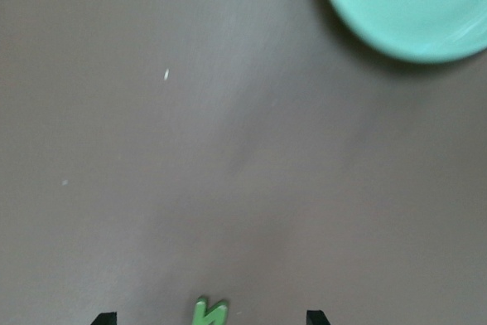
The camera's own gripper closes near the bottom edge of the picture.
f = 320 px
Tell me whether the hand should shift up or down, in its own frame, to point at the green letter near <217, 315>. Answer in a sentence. For pointing at the green letter near <217, 315>, the required vertical shift in the end effector's frame is down.
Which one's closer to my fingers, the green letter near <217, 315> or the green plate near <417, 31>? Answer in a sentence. Of the green letter near <217, 315> and the green plate near <417, 31>, the one the claw is nearest to is the green letter.
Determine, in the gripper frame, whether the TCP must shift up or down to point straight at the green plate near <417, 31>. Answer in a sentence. In the tool frame, pointing straight at the green plate near <417, 31> requires the gripper to move up.
